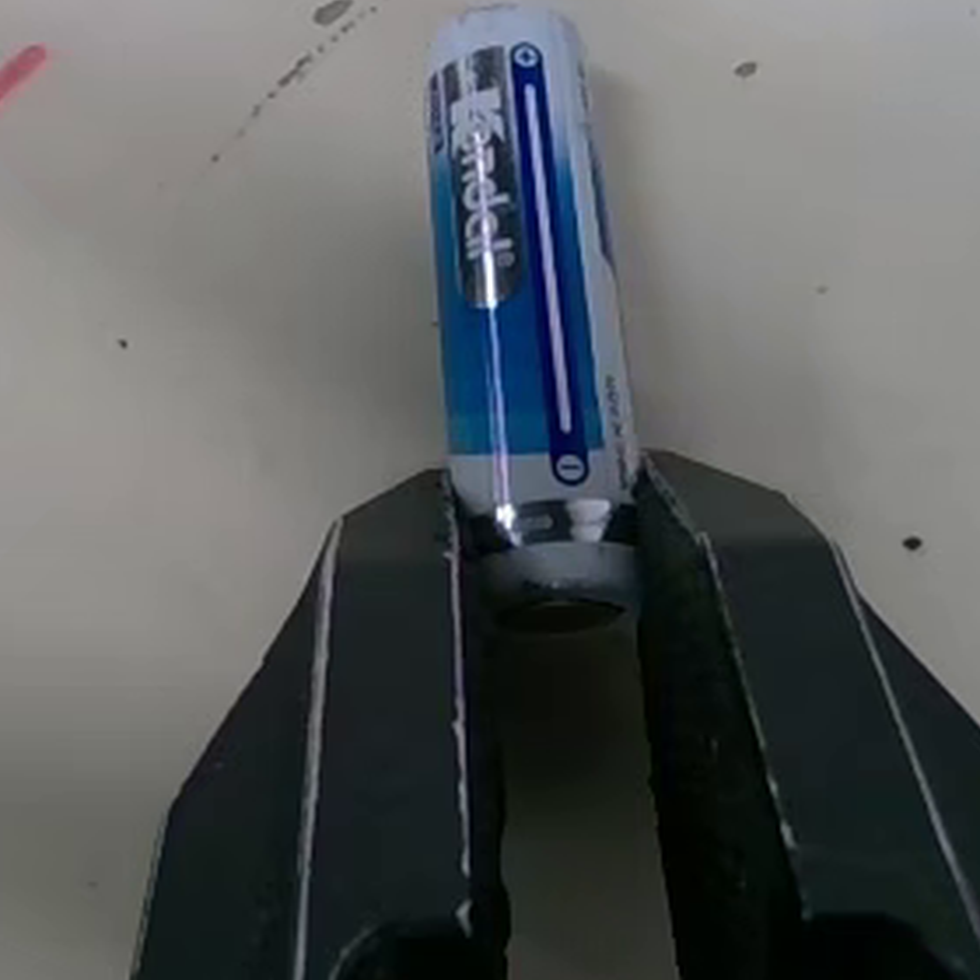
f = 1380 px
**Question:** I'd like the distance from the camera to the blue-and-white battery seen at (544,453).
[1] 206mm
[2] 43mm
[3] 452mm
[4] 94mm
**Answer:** [4] 94mm

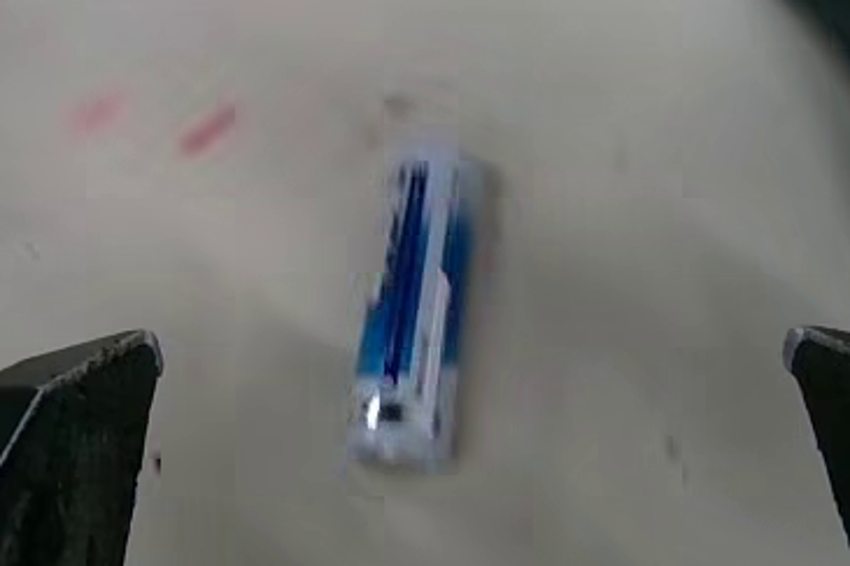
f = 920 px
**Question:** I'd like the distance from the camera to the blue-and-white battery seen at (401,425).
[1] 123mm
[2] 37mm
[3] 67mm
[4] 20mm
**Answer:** [1] 123mm

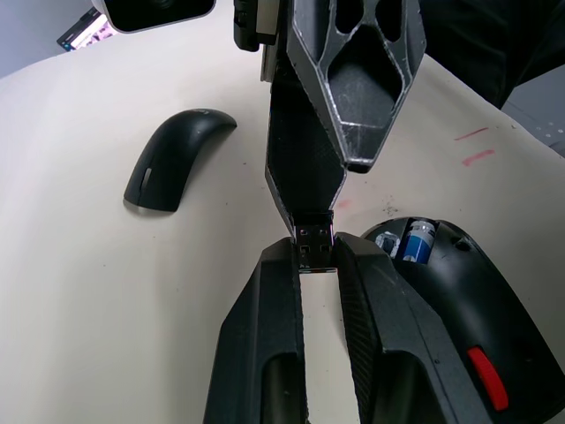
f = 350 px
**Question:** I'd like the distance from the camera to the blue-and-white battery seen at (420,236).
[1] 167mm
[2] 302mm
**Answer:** [1] 167mm

